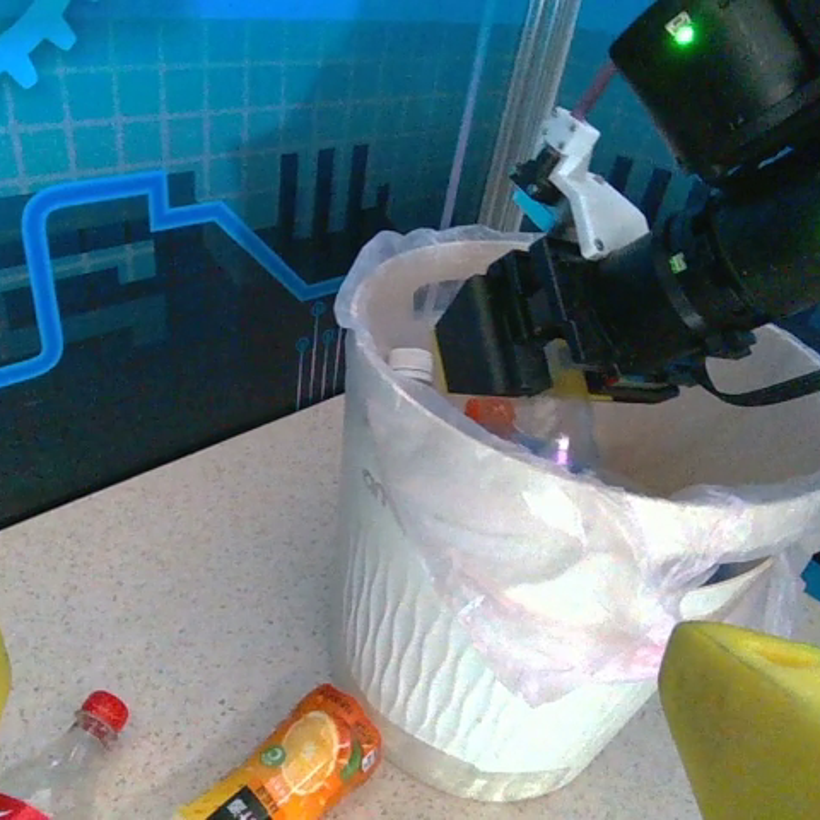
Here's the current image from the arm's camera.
left or right to line up w/ the red-capped bottle located at column 60, row 761?
=> It's left for the red-capped bottle located at column 60, row 761.
How far must the end effector move forward until its tips are level with the orange-labelled bottle located at column 296, row 761?
=> About 19.0 cm, forward only.
Determine the left-right offset of the thin plastic liner located at column 579, row 590 from the fingertips.
=> Approximately 10.0 cm to the right.
How far away along the pointing direction is the red-capped bottle located at column 60, row 761 from the gripper fingertips?
=> The red-capped bottle located at column 60, row 761: 18.5 cm.
The gripper should point straight at the orange-labelled bottle located at column 296, row 761. How far must it move in each in-plane direction?
=> 2.1 cm to the left and 29.5 cm down should do it.
By how much should the gripper move forward to bring its tips level with the thin plastic liner located at column 579, row 590?
=> 14.0 cm more.
